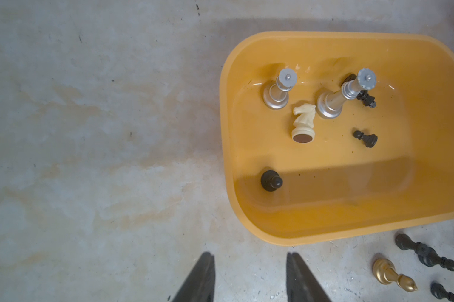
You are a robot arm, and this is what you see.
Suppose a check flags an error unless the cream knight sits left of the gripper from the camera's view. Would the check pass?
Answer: no
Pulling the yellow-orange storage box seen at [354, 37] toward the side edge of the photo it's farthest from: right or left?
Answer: left
